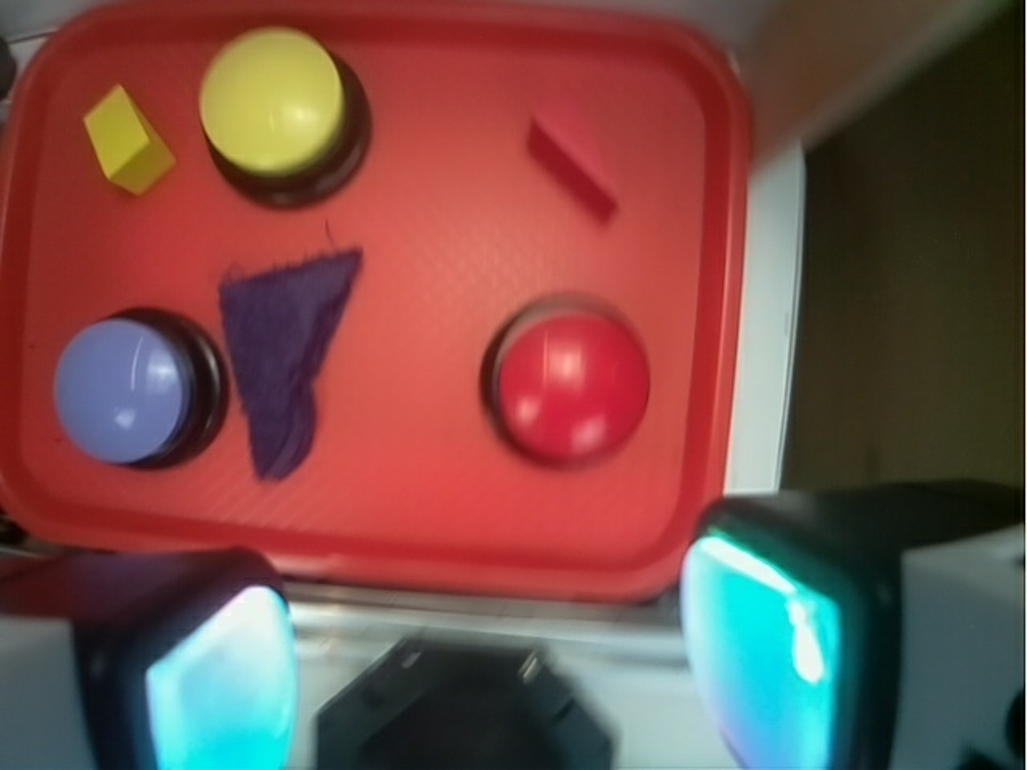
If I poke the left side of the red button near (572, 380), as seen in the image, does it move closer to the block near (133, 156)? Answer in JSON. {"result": "no"}
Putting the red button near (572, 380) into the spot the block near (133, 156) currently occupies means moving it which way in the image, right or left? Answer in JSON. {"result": "left"}
